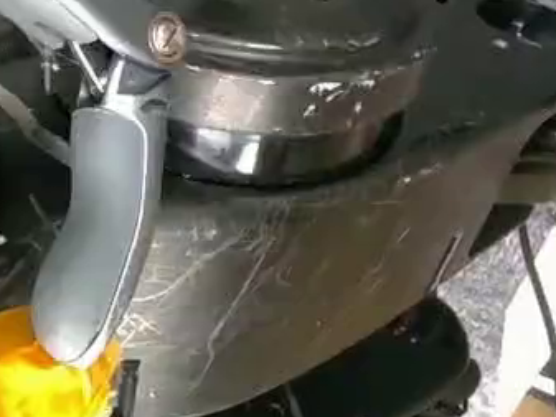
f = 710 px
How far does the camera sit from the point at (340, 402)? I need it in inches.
The camera is 14.4 in from the point at (340, 402).

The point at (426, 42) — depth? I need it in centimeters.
Estimated at 19.4 cm.

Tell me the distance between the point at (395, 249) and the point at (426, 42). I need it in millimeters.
Around 76 mm, point to point.

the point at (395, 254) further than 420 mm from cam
No

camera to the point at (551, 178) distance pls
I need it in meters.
It's roughly 0.303 m from the lens.

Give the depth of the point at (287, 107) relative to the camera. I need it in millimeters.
I'd estimate 172 mm.

